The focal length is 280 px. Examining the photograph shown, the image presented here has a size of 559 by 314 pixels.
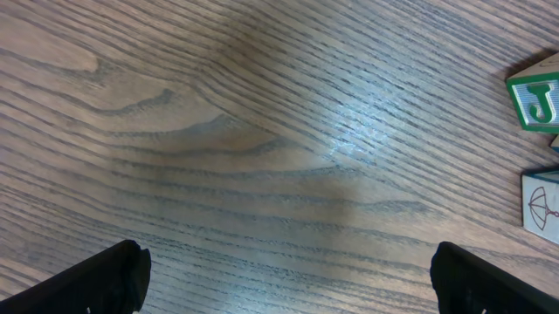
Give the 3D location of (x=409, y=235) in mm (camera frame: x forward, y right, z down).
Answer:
(155, 71, 43)

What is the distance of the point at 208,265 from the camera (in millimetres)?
158

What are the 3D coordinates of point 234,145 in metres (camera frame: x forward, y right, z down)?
(0.148, -0.024, -0.006)

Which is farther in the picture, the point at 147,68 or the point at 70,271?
the point at 147,68

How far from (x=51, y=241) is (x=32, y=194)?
0.092ft

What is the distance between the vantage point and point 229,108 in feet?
0.477

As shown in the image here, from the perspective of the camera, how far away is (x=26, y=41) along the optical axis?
14.1cm

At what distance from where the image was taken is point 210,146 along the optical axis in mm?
148

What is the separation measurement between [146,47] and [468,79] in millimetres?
164

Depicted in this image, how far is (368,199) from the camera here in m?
0.152

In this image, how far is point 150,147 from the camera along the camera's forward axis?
0.488ft

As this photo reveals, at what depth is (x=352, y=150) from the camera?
0.487 ft

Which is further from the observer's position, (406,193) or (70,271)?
(406,193)

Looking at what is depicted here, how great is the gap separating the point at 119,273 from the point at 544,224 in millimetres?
186

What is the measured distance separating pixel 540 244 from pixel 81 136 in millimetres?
256

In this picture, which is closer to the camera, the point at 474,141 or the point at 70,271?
the point at 70,271

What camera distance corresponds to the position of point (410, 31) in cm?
14.0
